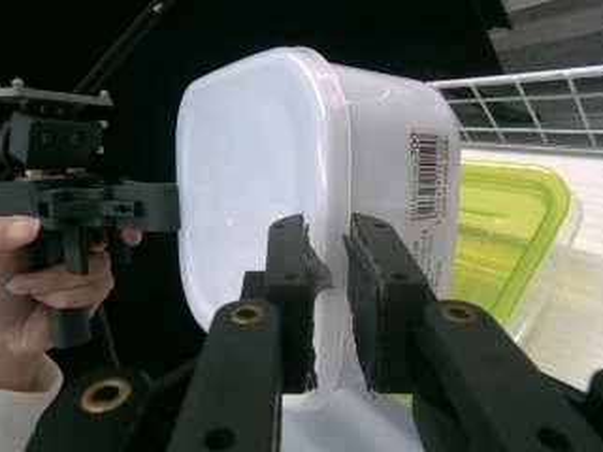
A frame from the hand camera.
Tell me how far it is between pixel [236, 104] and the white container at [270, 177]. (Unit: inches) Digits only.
1.6
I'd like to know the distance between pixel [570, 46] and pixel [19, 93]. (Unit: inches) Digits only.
69.0
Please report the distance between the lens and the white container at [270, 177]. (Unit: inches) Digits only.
5.3
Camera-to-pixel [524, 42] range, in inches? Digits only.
63.6
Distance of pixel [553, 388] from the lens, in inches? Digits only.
2.1
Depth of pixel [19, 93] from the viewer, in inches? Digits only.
9.0
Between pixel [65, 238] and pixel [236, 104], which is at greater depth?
pixel [65, 238]
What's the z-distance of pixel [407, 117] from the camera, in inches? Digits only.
4.9
